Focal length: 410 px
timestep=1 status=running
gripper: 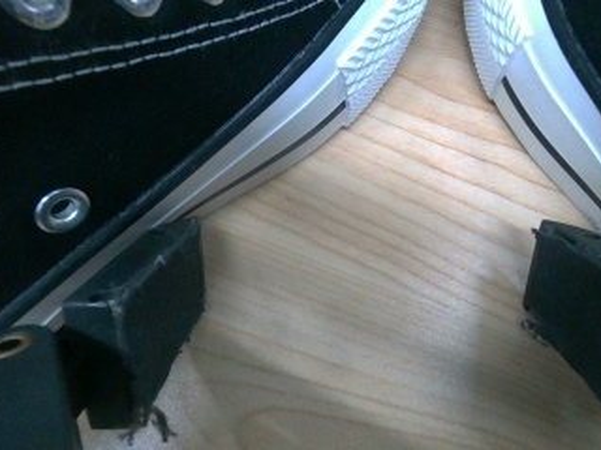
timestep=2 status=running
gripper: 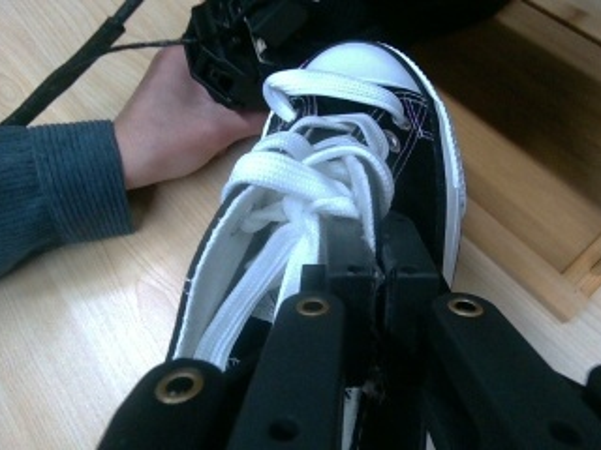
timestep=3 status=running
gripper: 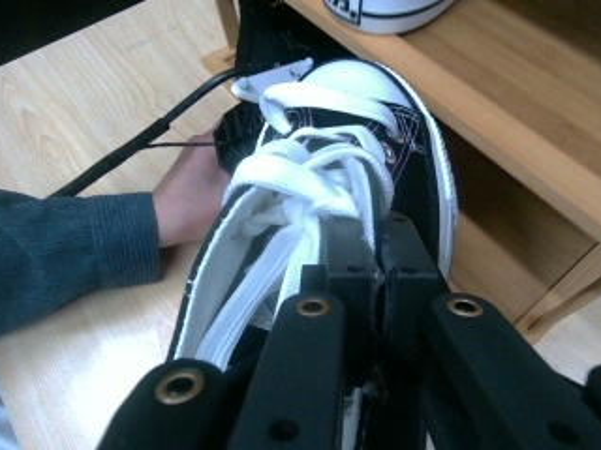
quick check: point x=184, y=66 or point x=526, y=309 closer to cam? point x=526, y=309
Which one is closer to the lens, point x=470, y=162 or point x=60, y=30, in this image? point x=470, y=162
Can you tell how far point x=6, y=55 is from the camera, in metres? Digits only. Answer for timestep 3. 0.61
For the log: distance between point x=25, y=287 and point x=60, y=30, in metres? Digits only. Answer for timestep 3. 0.49
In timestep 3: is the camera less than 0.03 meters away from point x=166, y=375 No.
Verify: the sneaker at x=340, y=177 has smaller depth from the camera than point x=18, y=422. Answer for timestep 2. Yes.
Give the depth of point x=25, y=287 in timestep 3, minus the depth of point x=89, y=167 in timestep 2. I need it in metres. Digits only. 0.05
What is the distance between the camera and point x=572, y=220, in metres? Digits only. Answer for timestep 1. 0.11
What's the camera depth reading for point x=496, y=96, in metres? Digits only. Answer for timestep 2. 0.31
